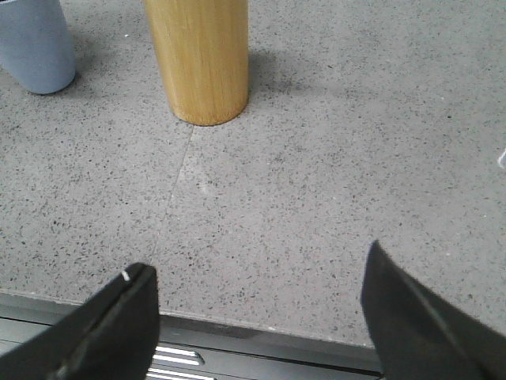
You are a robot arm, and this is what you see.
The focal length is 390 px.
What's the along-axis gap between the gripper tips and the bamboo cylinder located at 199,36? 20.9 centimeters
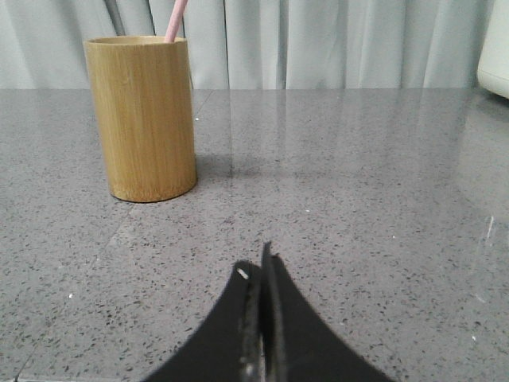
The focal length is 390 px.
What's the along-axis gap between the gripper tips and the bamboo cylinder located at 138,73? 20.7 centimeters
